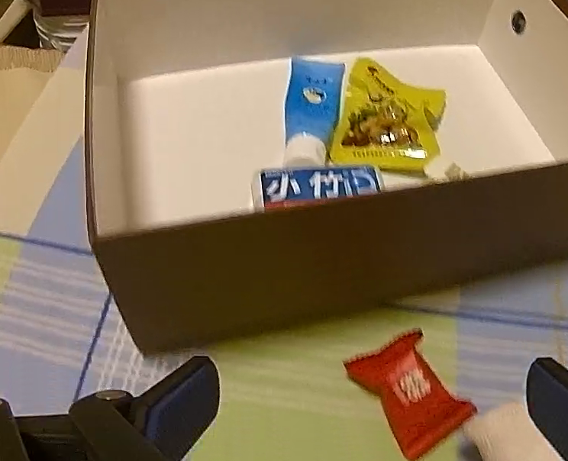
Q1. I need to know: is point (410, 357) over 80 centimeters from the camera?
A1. No.

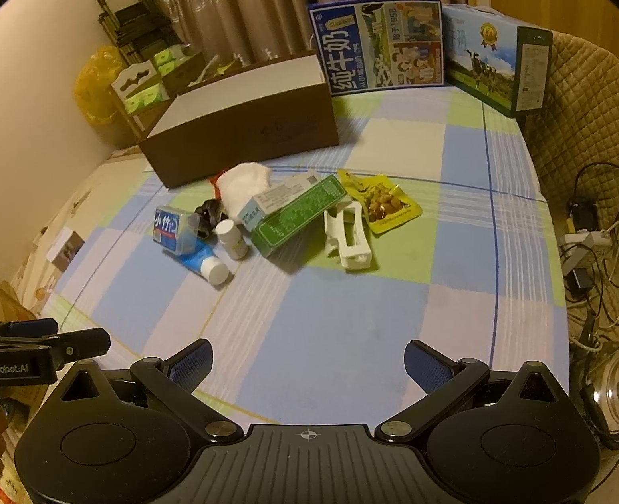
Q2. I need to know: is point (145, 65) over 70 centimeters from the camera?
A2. Yes.

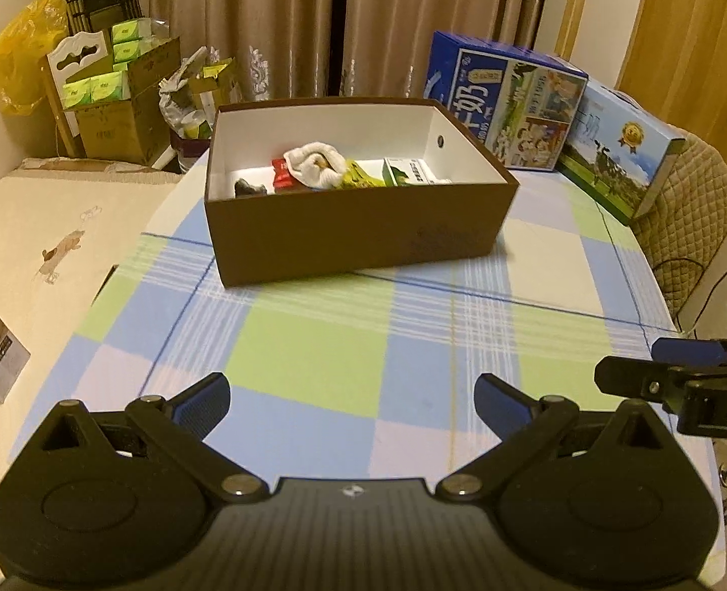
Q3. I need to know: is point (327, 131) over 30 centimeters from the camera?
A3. Yes.

